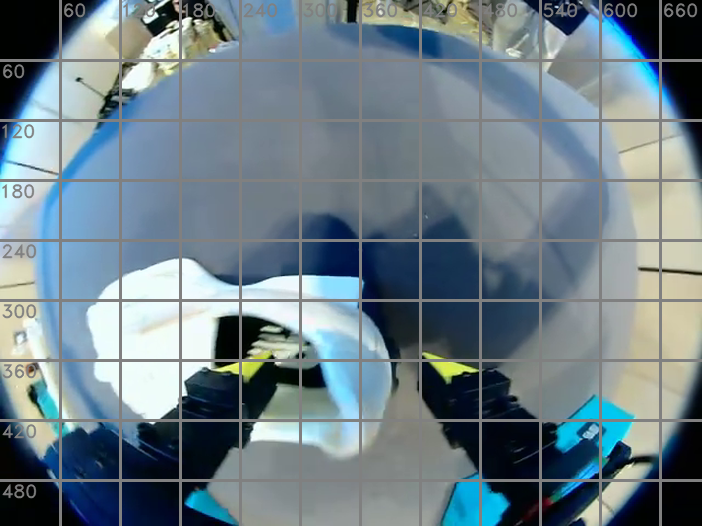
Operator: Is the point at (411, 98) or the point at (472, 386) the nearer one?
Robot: The point at (472, 386), by the look of it.
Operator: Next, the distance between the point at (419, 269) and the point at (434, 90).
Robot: I get 0.190m.
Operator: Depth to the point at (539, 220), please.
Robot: Looks like 0.188m.
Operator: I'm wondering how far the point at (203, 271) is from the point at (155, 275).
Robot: Straight line: 0.064m.
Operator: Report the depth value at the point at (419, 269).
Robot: I'd estimate 0.185m.
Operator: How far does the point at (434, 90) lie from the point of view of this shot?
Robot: It's roughly 0.177m from the lens.
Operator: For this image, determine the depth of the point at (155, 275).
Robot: It's 0.172m away.
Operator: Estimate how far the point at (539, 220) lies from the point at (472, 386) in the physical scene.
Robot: Estimated: 0.223m.
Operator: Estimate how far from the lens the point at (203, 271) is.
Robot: Estimated at 0.177m.
